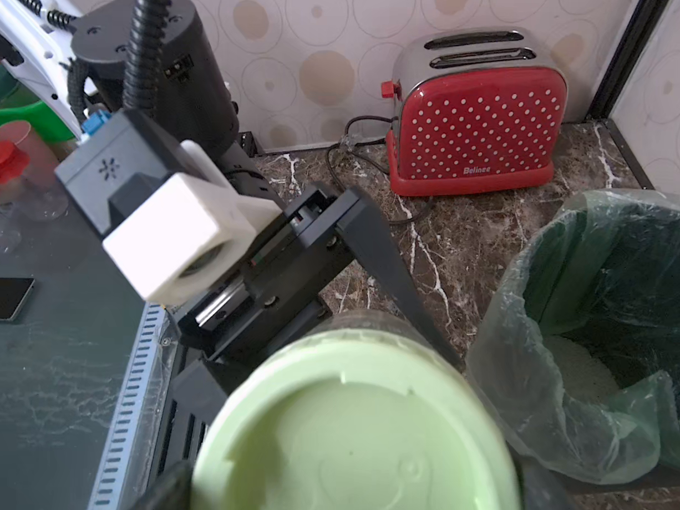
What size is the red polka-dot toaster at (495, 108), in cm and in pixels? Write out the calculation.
Real span ≈ 24.6 cm
Endpoints: (394, 119), (565, 102)
Apparent span = √((565 - 394)² + (119 - 102)²) = 172 px
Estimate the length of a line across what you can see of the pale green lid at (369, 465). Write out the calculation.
Real span ≈ 7.0 cm
Endpoints: (196, 465), (513, 465)
Apparent span = 513 - 196 = 317 px
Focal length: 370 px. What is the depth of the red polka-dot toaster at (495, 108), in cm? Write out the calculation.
Depth = focal length × real span / apparent span = 370 × 24.6 / 172 = 52.9 cm
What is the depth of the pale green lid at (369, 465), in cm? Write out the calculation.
Depth = focal length × real span / apparent span = 370 × 7.0 / 317 = 8.2 cm
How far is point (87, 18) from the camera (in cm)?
17.3
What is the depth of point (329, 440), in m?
0.09
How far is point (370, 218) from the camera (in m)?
0.17
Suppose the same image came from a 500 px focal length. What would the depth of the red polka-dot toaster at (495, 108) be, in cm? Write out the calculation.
Depth = focal length × real span / apparent span = 500 × 24.6 / 172 = 71.5 cm
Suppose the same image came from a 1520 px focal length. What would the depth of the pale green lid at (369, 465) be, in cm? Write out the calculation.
Depth = focal length × real span / apparent span = 1520 × 7.0 / 317 = 33.6 cm
